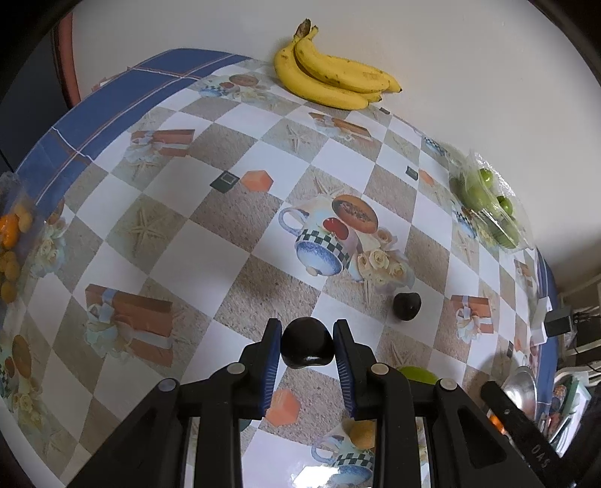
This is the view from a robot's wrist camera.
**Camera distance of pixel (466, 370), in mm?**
200 millimeters

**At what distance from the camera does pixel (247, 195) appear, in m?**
0.204 meters

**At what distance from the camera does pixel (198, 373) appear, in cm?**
14.3 centimeters

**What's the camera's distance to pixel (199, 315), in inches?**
6.3 inches

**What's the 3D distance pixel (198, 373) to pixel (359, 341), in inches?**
5.2 inches

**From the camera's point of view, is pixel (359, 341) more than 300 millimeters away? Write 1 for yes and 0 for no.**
0

